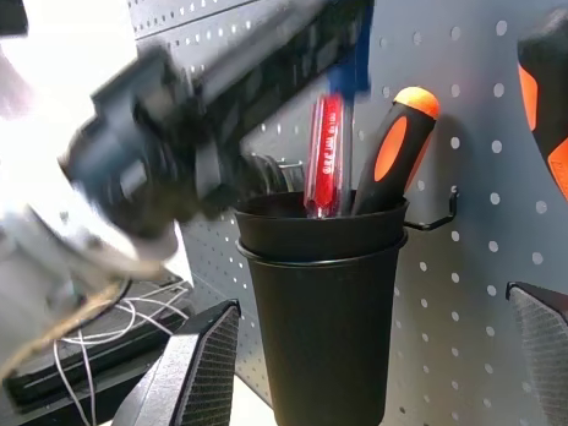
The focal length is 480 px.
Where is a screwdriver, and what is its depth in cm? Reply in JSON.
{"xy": [392, 167], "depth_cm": 21.6}
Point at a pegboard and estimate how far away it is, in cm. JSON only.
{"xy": [465, 414], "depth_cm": 28.5}
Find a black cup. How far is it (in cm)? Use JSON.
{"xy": [323, 273], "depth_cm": 20.9}
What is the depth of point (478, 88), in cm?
21.9
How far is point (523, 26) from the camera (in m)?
0.194
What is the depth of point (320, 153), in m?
0.218
